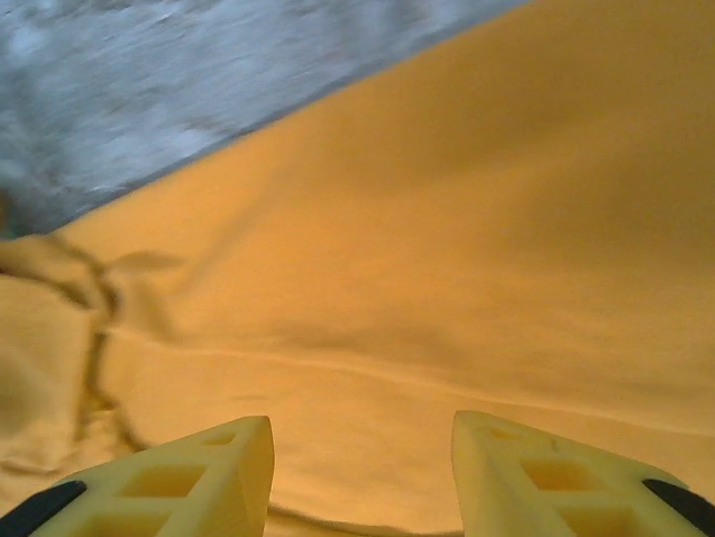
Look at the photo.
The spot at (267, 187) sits 17.1 cm from the camera.
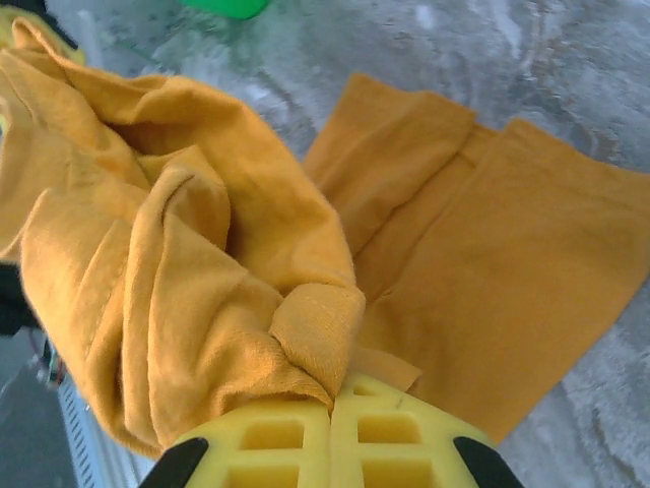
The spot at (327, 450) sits 6.0 cm from the camera.
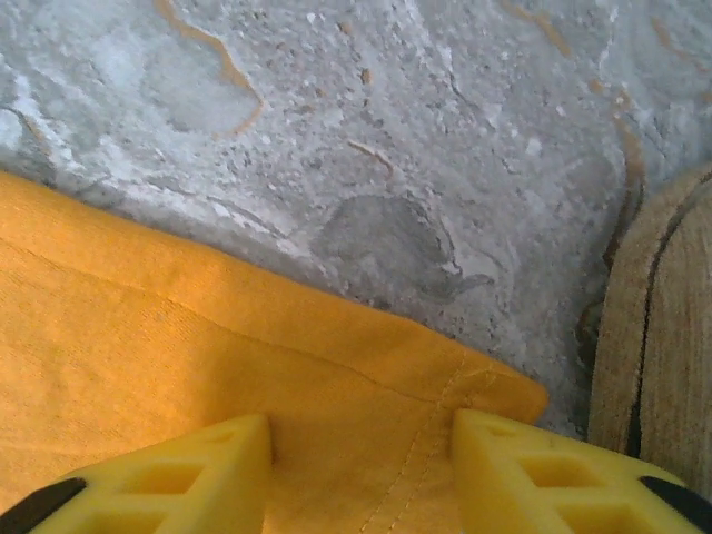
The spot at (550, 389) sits 9.7 cm from the camera.
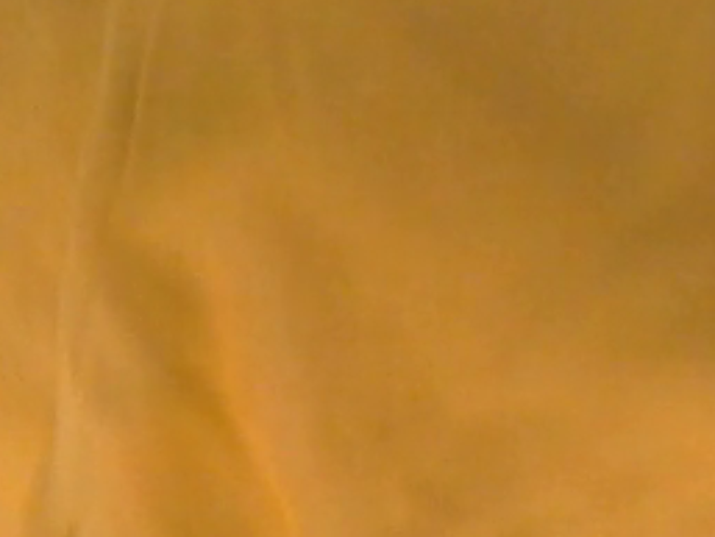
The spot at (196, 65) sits 15.2 cm from the camera.
